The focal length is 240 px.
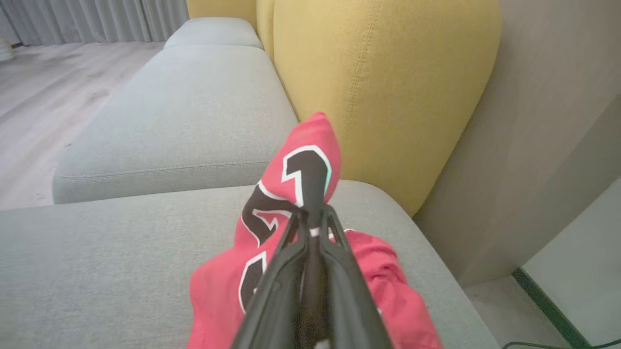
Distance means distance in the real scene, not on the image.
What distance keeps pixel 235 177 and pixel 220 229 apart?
0.703 feet

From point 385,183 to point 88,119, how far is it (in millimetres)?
1648

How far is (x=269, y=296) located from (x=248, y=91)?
30.67 inches

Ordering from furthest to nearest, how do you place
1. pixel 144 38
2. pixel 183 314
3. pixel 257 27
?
pixel 144 38
pixel 257 27
pixel 183 314

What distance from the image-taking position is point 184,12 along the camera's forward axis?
8.973ft

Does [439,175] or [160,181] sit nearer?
[160,181]

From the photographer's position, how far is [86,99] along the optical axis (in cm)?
149.1

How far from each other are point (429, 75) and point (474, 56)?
0.086m

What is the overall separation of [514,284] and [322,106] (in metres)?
0.803

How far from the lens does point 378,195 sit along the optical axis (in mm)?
437

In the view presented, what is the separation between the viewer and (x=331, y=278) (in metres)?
0.070

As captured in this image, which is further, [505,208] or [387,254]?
[505,208]

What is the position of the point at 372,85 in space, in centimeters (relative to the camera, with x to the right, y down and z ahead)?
(10.6, -18.5, 40.7)

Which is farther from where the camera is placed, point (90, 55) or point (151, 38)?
point (151, 38)

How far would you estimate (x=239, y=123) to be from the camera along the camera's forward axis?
1.917ft

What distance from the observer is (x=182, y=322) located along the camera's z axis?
0.741 feet

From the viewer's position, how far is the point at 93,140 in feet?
1.642

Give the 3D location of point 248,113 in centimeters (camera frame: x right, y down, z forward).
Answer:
(-16.7, -21.3, 63.1)

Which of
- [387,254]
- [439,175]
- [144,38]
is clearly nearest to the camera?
[387,254]

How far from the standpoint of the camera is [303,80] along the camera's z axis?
66.4 centimetres

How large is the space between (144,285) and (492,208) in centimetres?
63.2

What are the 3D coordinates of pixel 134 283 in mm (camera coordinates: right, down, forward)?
(-188, 96, 249)

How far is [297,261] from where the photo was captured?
0.076 metres
